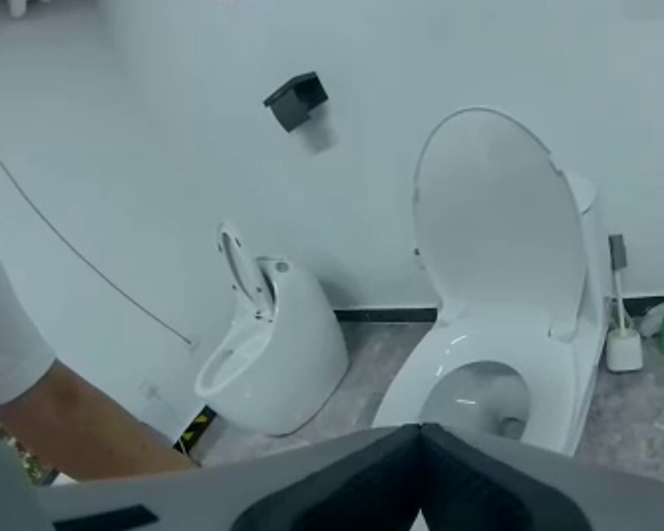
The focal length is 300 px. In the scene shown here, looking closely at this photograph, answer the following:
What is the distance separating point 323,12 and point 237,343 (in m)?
1.322

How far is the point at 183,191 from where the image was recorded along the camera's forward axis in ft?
5.744

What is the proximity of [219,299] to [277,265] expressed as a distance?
810 millimetres

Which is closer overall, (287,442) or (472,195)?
(472,195)

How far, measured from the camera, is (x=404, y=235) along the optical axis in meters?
1.102

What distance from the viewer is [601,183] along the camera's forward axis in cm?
56.5

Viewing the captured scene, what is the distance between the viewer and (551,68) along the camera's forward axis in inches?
19.84

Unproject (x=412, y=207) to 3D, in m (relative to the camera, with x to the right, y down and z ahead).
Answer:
(0.171, -0.128, 0.630)

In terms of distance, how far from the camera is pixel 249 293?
131.4 cm

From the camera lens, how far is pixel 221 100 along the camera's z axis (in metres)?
1.238

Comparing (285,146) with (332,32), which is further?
(285,146)

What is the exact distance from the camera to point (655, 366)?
1.709 ft

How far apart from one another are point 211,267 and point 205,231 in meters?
0.212

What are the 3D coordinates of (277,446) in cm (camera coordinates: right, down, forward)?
(-27.9, 79.9, 125.9)

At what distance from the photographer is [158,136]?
1660 mm

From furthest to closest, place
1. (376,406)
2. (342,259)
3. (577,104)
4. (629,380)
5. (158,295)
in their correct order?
(158,295) > (342,259) > (376,406) > (629,380) > (577,104)

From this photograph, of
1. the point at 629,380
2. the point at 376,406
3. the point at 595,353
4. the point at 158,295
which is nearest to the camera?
the point at 595,353

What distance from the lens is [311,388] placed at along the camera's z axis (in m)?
1.237

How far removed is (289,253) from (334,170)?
25.28 inches

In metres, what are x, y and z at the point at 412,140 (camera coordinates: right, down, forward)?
(0.229, -0.385, 0.851)

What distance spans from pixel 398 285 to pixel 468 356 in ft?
2.443

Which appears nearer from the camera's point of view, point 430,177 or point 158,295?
point 430,177

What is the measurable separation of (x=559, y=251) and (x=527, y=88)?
0.448m
